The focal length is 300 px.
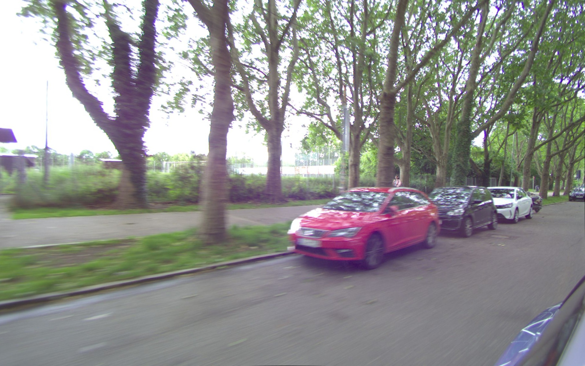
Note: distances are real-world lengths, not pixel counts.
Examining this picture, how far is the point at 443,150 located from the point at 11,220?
108ft

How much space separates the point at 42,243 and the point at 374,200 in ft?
25.3

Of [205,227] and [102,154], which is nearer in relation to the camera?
[205,227]

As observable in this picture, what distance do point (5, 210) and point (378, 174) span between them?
13.4 metres

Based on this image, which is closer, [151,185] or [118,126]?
[118,126]

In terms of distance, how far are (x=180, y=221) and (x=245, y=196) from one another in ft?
24.6

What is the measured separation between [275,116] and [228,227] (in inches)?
371

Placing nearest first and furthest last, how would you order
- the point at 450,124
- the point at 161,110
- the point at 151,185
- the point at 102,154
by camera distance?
the point at 102,154, the point at 151,185, the point at 161,110, the point at 450,124

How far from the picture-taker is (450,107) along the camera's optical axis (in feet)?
102

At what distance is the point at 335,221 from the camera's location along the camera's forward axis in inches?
217

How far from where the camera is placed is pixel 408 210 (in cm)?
646

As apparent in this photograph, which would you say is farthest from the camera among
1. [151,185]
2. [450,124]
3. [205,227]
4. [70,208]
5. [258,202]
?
[450,124]

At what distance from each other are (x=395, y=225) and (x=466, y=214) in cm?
412

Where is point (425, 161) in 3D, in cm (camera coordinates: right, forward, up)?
(1750, 3855, 220)

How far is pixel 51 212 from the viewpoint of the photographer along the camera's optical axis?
34.6 feet

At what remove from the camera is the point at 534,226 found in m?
10.8

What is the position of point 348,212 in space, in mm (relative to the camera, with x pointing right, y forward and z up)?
(1158, 5839, -611)

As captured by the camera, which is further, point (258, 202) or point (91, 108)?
point (258, 202)

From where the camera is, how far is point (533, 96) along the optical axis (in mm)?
21329

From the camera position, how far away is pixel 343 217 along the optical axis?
561cm

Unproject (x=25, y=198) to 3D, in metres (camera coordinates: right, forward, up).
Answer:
(-9.54, 10.97, -0.67)

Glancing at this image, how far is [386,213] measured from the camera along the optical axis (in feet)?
19.3

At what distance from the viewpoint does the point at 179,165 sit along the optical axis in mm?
14391
